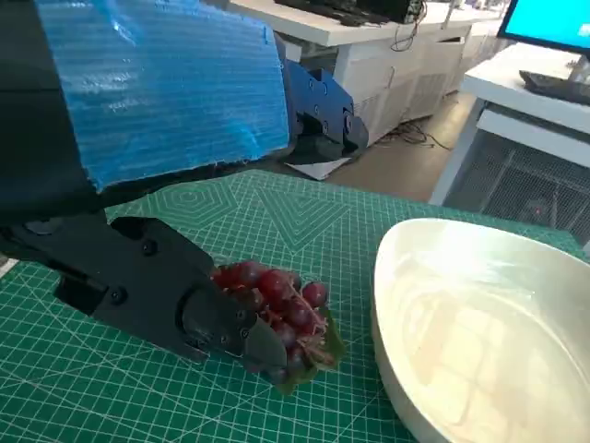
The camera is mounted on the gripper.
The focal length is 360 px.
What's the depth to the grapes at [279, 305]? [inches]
Somewhere near 9 in.
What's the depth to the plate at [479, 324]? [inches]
Somewhere near 13 in.
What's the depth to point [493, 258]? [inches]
Somewhere near 14 in.
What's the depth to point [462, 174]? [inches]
Somewhere near 57 in.
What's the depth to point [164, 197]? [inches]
Somewhere near 15 in.
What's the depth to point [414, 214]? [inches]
Somewhere near 18 in.
